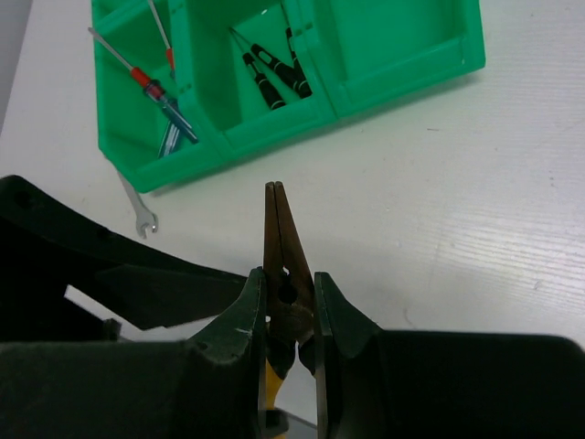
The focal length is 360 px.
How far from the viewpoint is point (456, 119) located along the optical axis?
297 millimetres

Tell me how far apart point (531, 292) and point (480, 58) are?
0.176m

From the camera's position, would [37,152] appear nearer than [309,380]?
No

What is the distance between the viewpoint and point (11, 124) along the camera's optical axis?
59.5cm

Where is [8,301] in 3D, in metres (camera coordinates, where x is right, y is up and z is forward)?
(-0.108, -0.030, 0.133)

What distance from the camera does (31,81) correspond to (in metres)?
0.585

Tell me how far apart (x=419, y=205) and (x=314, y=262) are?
105 mm

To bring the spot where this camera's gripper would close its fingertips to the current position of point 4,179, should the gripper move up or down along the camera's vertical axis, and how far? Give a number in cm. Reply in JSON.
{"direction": "up", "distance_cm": 3.9}

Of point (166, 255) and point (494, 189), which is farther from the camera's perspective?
point (494, 189)

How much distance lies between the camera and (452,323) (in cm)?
27.8

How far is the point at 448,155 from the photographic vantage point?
0.296m

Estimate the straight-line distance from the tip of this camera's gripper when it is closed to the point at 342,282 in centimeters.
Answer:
17.9

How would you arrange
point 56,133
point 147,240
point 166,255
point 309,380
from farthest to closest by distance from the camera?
point 56,133 > point 147,240 > point 309,380 > point 166,255

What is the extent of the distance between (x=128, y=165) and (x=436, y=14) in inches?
13.19

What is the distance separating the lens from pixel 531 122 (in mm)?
273

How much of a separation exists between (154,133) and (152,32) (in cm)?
11.1

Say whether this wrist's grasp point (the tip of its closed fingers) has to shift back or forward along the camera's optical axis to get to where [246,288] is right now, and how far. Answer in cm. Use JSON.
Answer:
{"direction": "back", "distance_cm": 2.8}

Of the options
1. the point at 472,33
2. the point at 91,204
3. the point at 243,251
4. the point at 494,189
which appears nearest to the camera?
the point at 472,33

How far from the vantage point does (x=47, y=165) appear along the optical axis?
53.6cm

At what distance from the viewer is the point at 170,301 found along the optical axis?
170 mm

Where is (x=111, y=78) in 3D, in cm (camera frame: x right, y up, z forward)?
(-20.3, 15.8, 39.1)

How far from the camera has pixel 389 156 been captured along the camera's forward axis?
317 mm

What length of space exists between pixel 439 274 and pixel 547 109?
150mm

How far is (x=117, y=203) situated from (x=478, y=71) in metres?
0.426

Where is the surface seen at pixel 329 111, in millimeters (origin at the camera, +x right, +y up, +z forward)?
(28, 96, 310)

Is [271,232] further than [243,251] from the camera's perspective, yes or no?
No

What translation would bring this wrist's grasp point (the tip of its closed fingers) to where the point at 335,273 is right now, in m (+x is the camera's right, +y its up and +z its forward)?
(0.036, -0.022, 0.175)
